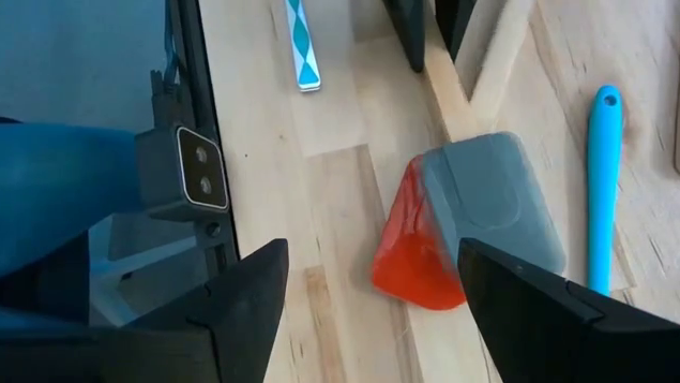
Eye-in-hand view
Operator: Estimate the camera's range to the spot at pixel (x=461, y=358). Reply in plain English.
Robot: Approximately 20.1 cm.
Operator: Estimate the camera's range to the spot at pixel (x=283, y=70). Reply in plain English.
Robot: Approximately 23.9 cm.
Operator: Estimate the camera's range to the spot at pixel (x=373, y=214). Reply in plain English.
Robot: Approximately 21.8 cm.
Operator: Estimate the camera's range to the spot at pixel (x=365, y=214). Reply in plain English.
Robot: Approximately 21.9 cm.
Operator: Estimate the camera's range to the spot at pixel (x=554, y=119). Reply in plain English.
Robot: Approximately 21.5 cm.
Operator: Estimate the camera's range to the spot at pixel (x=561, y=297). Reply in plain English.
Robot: Approximately 6.6 cm.
